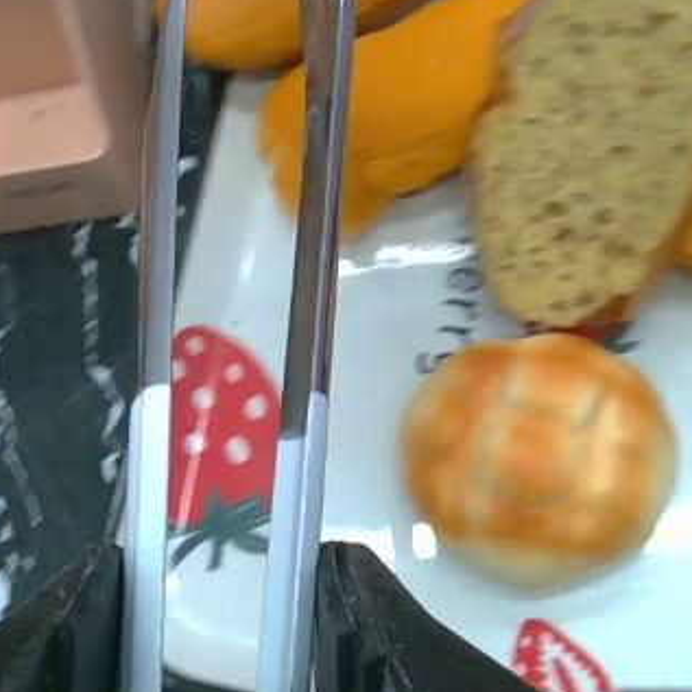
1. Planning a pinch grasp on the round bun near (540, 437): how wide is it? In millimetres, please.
The round bun near (540, 437): about 75 millimetres.
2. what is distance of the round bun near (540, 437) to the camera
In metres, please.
Its depth is about 0.265 metres.
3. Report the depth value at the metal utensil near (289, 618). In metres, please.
Maybe 0.133 metres.
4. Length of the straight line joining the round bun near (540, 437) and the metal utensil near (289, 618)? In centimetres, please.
Roughly 15.3 centimetres in a straight line.
